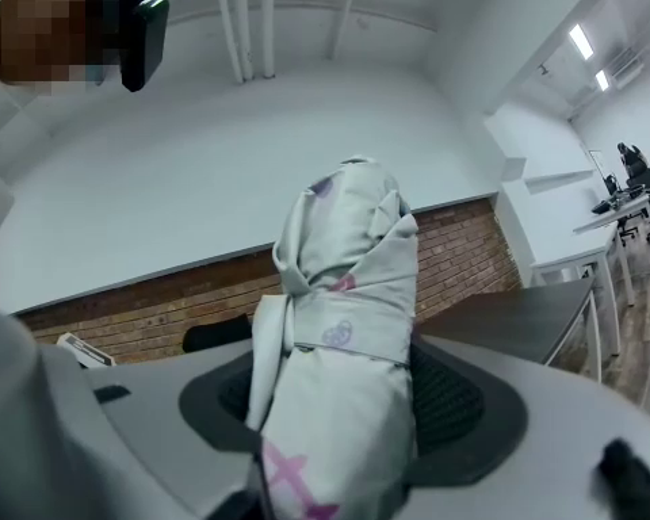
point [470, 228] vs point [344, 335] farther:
point [470, 228]
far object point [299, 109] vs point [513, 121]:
point [513, 121]
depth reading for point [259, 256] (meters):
1.123
